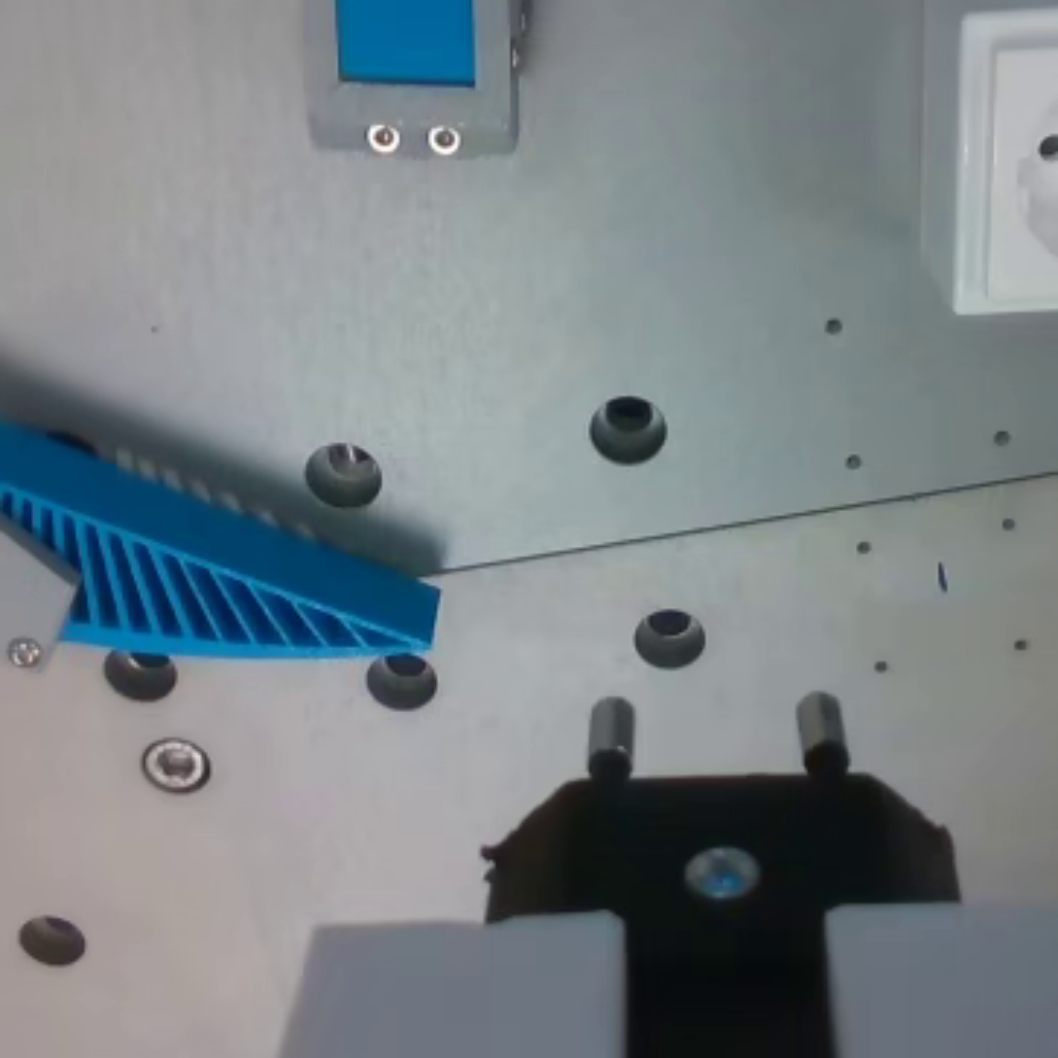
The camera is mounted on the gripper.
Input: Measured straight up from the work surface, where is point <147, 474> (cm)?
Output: 0.0
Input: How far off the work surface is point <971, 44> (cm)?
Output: 4.8
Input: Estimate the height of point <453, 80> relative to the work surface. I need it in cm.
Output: 4.0
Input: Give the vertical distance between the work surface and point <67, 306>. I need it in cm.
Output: 0.0
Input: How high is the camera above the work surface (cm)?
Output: 38.1
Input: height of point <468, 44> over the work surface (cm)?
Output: 4.0
